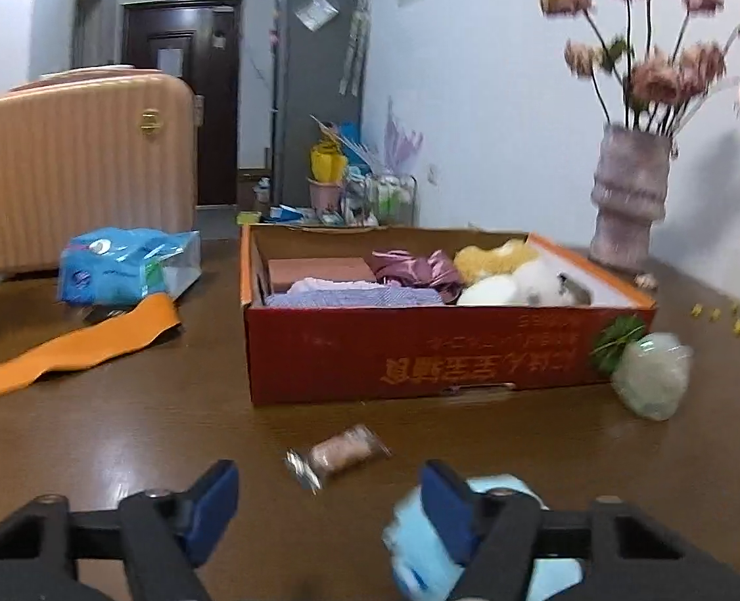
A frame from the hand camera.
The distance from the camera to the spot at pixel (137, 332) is 0.387m.
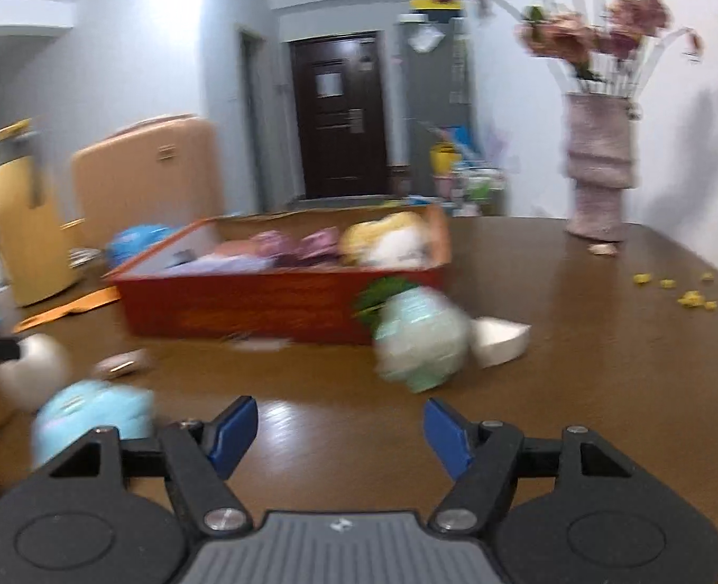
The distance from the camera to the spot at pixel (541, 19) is 0.412m.
